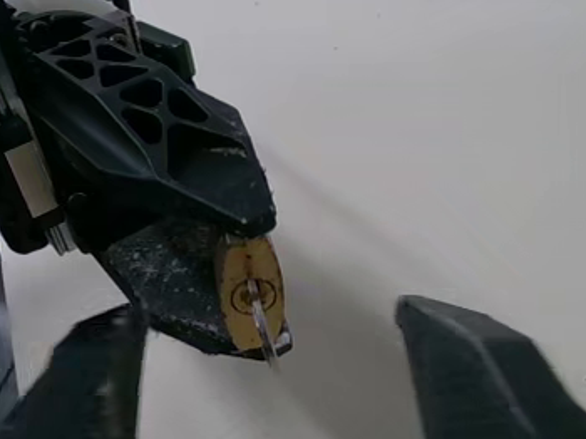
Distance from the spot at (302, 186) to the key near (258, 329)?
about 0.20 m
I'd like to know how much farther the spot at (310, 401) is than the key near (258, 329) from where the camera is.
about 0.11 m
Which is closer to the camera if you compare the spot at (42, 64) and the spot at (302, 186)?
the spot at (42, 64)
